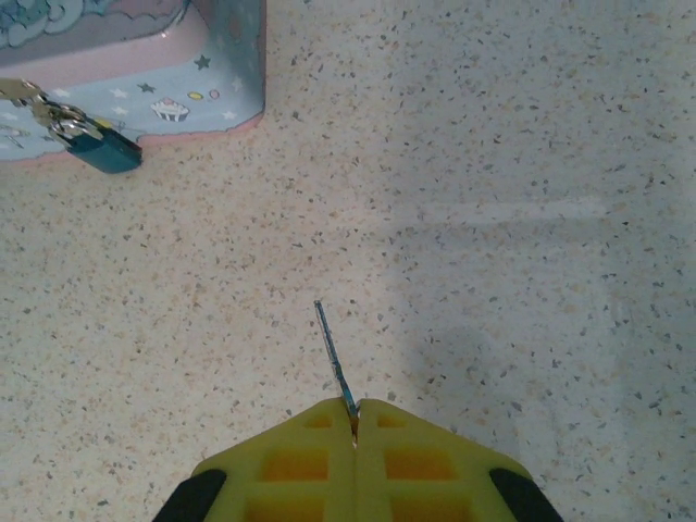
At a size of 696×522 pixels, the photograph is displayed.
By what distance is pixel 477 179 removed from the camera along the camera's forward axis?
0.624ft

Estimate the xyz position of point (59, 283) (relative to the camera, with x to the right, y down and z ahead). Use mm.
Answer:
(-159, 10, 231)

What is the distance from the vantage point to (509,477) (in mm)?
61

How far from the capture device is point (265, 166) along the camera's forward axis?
21.6 cm

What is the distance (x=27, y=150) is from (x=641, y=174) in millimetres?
308

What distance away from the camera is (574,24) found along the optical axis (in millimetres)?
194

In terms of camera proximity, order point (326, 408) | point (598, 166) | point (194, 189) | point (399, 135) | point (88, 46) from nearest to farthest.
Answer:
point (326, 408)
point (88, 46)
point (598, 166)
point (399, 135)
point (194, 189)

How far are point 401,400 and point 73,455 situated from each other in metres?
0.166

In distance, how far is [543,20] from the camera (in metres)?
0.197

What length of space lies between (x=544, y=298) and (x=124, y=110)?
0.672 feet

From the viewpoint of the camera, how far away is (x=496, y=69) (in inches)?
7.79

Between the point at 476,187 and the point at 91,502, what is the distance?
0.234m

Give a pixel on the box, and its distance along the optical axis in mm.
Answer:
[163, 65], 166 mm

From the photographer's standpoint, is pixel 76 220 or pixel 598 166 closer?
pixel 598 166

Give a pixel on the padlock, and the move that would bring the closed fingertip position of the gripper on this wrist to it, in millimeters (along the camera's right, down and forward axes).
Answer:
[106,150], offset (-125, -93, 121)

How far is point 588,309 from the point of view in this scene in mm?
170

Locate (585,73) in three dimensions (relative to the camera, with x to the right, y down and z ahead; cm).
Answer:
(10.5, -8.6, 18.8)

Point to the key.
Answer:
[332, 353]

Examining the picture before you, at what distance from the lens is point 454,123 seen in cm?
19.7

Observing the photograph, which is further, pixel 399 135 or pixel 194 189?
pixel 194 189
